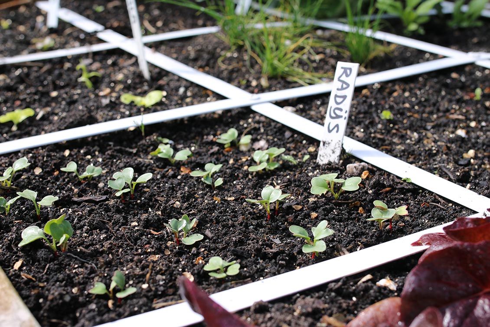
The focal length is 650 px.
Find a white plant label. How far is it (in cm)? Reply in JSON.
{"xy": [337, 112], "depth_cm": 62.8}
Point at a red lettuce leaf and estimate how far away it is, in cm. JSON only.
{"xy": [208, 307], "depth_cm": 44.8}
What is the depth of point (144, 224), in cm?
58.9
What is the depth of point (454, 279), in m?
0.461
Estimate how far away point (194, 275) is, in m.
0.535
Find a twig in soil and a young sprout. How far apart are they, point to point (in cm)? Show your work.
Twig in soil: pixel (165, 304), depth ≈ 50.9 cm
Young sprout: pixel (52, 229), depth ≈ 52.8 cm
Gap in the image plane ≈ 10.9 cm
Depth gap = 52.8 - 50.9 = 1.9 cm
Total distance = sqrt(gap in the image plane^2 + depth gap^2) = sqrt(10.9^2 + 1.9^2) = 11.1 cm
